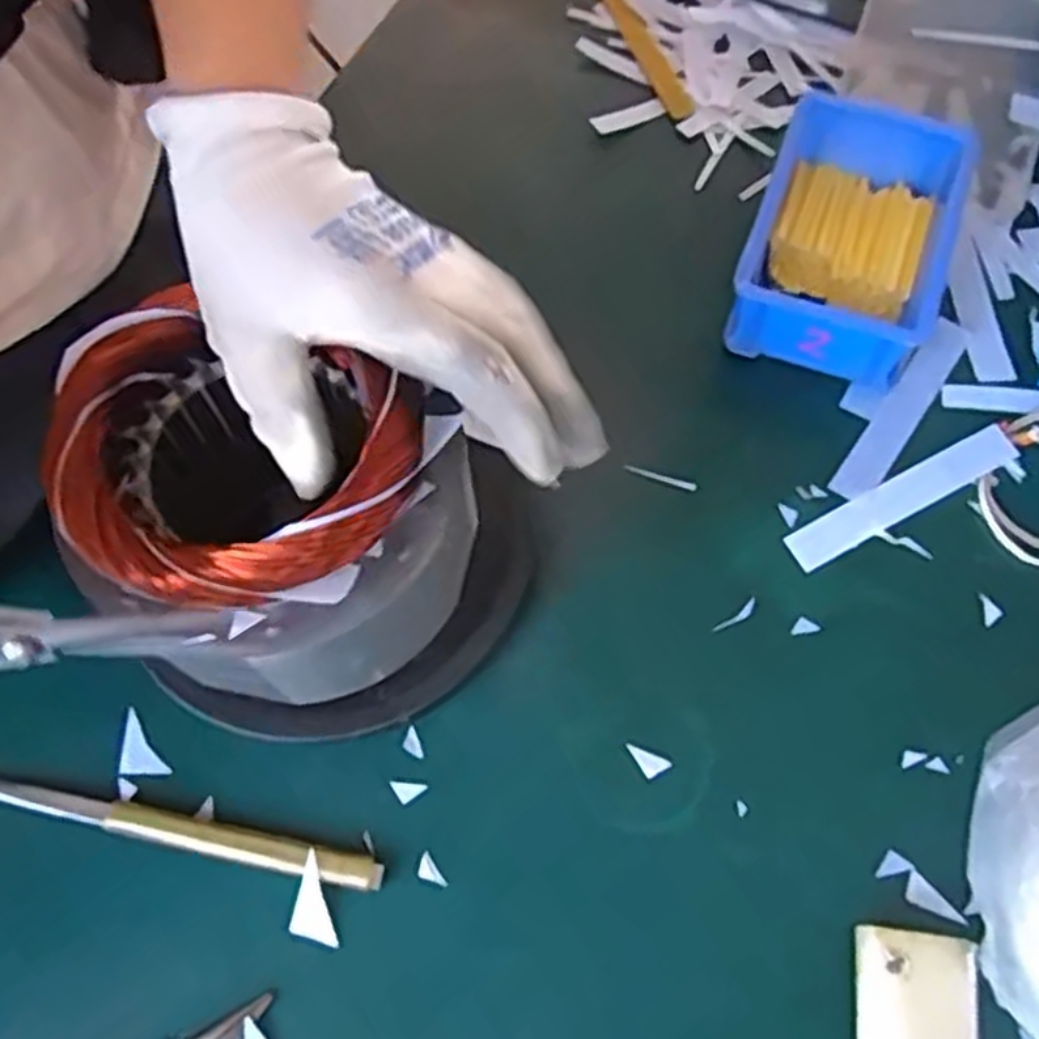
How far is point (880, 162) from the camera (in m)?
0.481
